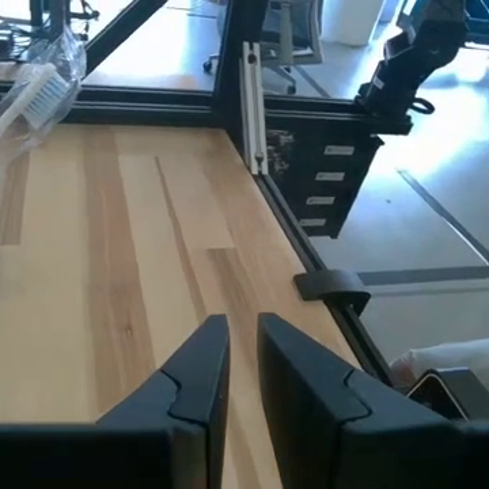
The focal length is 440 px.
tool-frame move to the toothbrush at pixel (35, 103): left: 9.7 cm, up: 4.9 cm and forward: 13.7 cm
